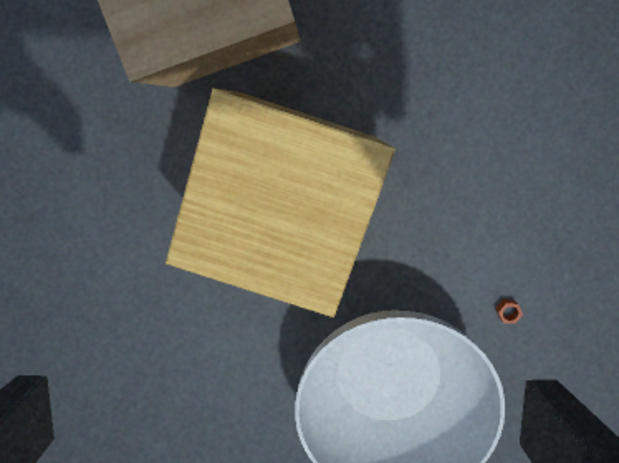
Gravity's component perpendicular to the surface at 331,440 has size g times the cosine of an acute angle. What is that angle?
61 deg.
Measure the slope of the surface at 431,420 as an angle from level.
43 deg.
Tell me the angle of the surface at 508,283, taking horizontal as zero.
0 deg.
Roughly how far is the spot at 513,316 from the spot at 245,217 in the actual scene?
142 mm.
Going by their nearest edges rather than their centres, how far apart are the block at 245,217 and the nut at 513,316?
80 mm.
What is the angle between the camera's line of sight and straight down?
14 deg.
